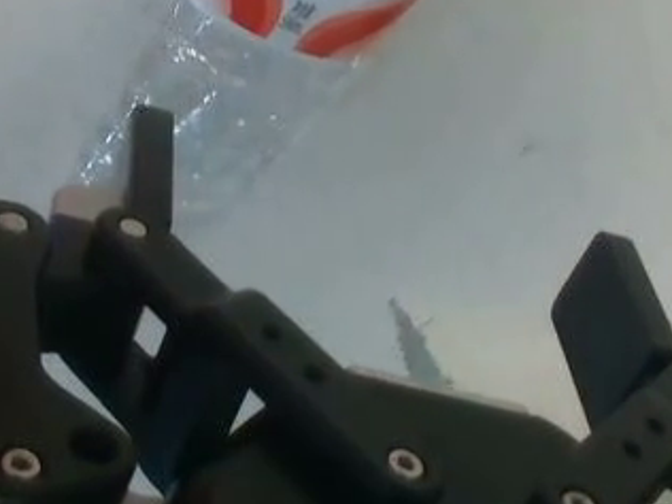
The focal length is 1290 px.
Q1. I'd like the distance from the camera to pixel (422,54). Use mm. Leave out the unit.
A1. 423

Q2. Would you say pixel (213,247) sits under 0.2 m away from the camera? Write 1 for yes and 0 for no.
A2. 0

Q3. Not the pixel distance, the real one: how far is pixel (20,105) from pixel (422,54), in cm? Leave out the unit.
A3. 13.5

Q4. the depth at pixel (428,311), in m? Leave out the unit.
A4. 0.543

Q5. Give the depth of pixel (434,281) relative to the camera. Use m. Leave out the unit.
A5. 0.525

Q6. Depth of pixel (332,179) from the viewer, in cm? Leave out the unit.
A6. 47.2

